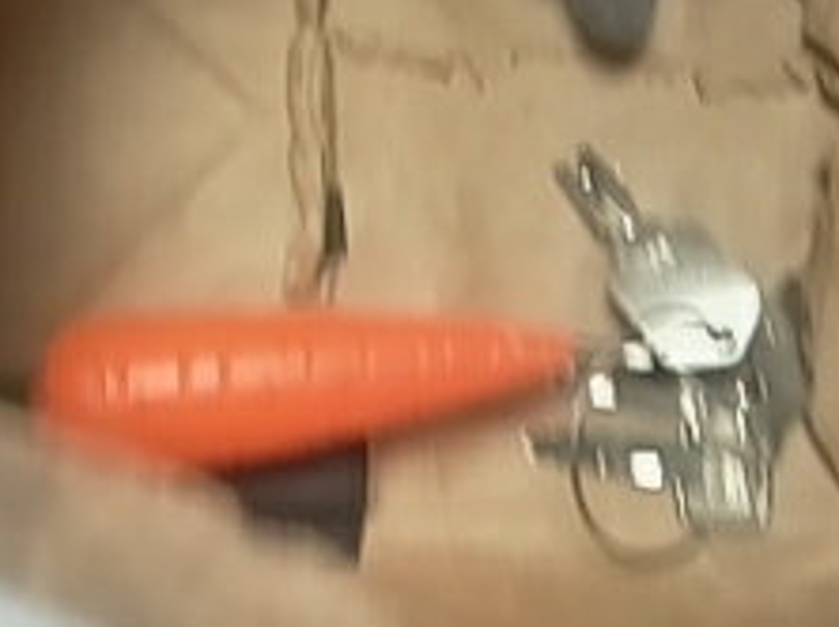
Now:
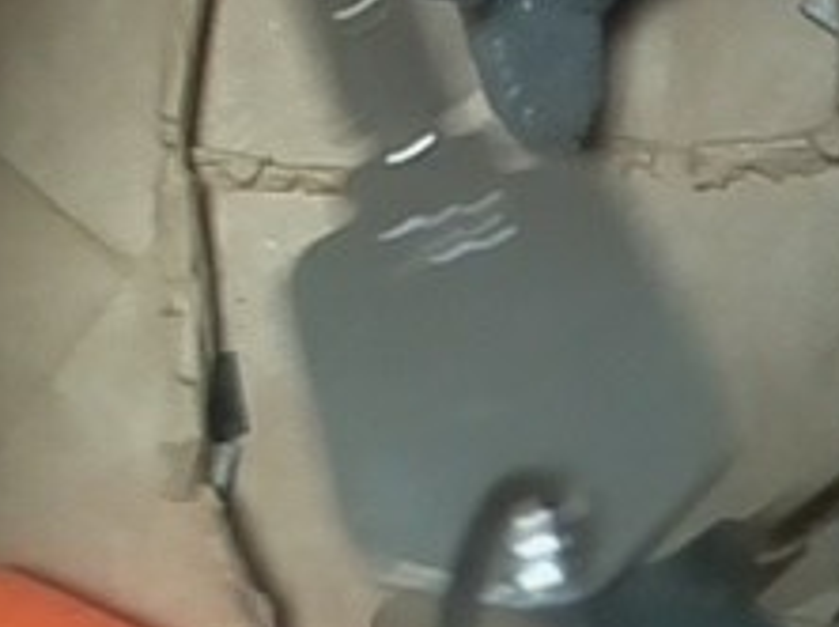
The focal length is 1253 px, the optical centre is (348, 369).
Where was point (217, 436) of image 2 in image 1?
[329, 253]
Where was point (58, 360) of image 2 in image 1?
[188, 184]
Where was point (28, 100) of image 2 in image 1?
out of view
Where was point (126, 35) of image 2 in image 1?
out of view
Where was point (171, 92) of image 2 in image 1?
out of view
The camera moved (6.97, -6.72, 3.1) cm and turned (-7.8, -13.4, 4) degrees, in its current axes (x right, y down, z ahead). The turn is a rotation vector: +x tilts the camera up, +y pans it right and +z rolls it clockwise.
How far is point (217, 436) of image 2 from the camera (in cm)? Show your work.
Same point in image 1: (329, 253)
Lens distortion: small
Without the rotation = (329, 253) rotated by (7.8, 13.4, -4) degrees = (615, 63)
Shift in x = 615 - 217 = 398 px
Pixels from centre = 615 - 348 = 267 px
Depth = (focal length * move right - pixels from centre * move ahead) / shift = (1253 * 6.97 - 267 * 3.1) / 398 = (8733.41 - 827.7) / 398 = 7905.71 / 398 = 19.9 cm
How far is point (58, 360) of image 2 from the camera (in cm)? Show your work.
Same point in image 1: (188, 184)
Lens distortion: small
Without the rotation = (188, 184) rotated by (7.8, 13.4, -4) degrees = (463, 7)
Shift in x = 463 - 58 = 405 px
Pixels from centre = 463 - 348 = 115 px
Depth = (focal length * move right - pixels from centre * move ahead) / shift = (1253 * 6.97 - 115 * 3.1) / 405 = (8733.41 - 356.5) / 405 = 8376.91 / 405 = 20.7 cm
